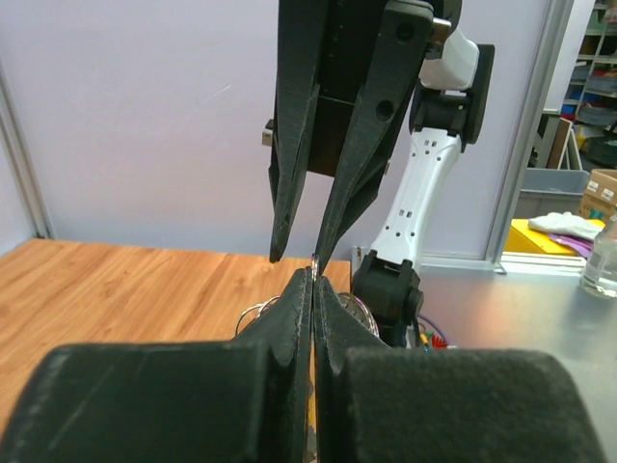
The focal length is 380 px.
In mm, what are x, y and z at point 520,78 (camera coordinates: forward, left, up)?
(655, -362, 275)

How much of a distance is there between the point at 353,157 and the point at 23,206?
940 mm

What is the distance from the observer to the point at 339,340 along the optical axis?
0.081m

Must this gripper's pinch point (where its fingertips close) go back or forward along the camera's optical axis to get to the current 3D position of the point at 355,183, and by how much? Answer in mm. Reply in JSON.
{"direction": "forward", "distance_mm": 24}

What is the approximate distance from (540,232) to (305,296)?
1.291 metres

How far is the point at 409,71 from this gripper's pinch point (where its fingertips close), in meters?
0.100

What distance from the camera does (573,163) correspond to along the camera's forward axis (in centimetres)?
330.1

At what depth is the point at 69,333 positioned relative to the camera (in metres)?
0.562

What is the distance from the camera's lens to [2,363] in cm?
50.6

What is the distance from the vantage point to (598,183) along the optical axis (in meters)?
1.395

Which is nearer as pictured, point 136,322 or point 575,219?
point 136,322

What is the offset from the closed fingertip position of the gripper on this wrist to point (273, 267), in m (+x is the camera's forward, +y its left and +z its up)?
(0.604, 0.081, -0.047)

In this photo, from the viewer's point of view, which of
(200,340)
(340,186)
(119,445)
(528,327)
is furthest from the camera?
(528,327)

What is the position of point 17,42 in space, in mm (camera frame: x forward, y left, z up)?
(705, 561, 363)

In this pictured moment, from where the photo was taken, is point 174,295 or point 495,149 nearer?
point 174,295

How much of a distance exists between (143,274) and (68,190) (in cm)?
30.6

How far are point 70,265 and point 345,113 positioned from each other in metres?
0.739

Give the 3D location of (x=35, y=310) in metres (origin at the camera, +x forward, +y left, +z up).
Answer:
(0.609, 0.458, -0.123)

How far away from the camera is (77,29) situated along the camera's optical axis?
2.252 feet

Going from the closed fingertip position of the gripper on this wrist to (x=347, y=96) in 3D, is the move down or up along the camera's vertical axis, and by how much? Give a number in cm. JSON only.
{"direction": "up", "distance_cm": 8.8}

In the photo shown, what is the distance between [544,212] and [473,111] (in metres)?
1.696

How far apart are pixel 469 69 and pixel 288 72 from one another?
14.61 inches

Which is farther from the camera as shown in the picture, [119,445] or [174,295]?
[174,295]

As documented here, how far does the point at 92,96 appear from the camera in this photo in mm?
739

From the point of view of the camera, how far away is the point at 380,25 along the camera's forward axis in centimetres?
15.9

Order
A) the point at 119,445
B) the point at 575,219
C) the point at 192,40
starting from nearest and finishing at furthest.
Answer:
the point at 119,445 → the point at 192,40 → the point at 575,219

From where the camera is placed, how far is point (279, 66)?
17.0 cm
